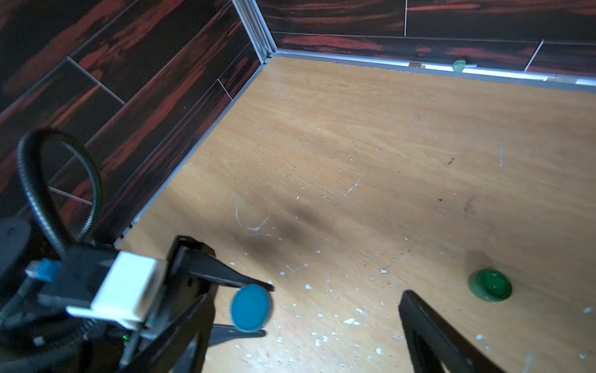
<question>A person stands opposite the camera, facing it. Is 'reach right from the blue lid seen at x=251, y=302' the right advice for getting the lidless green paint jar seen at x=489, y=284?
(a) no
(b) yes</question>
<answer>a</answer>
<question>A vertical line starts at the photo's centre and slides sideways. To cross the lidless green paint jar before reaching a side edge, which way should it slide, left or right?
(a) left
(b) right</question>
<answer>b</answer>
